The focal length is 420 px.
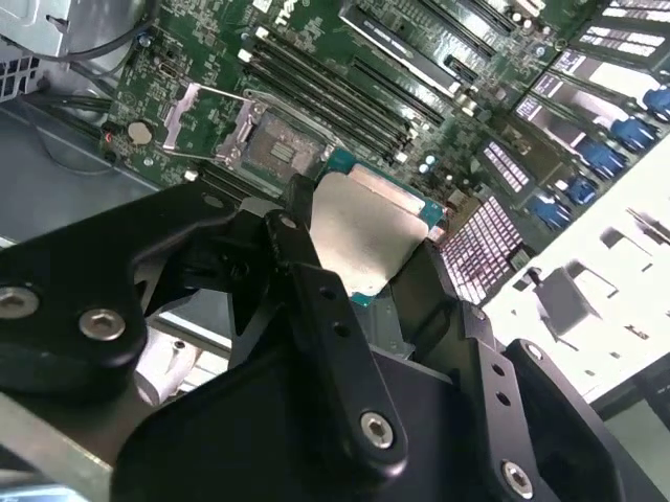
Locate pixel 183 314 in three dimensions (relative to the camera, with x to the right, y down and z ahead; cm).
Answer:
(-10.4, 4.5, 28.7)

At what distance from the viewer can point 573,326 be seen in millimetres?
305

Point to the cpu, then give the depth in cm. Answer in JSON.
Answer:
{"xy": [366, 230], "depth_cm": 14.5}

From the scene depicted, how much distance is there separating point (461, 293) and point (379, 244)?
0.19 m

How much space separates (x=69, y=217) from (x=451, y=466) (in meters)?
0.32

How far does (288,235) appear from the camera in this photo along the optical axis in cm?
10.4

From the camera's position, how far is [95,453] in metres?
0.05

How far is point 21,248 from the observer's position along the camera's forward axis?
0.213 ft

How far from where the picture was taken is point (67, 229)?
73 millimetres

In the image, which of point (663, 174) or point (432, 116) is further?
point (432, 116)

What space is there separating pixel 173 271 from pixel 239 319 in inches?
0.79

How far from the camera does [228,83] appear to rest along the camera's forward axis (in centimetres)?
33.9

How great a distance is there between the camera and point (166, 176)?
385 mm

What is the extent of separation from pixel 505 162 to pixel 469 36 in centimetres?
10.0

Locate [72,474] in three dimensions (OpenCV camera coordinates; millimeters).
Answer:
(-34, 30, 54)

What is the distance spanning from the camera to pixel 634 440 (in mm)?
1669

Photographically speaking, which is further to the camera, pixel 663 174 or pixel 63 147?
pixel 63 147

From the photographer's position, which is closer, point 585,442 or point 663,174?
point 585,442

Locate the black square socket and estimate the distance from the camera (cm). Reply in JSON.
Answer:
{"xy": [281, 149], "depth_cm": 36.7}
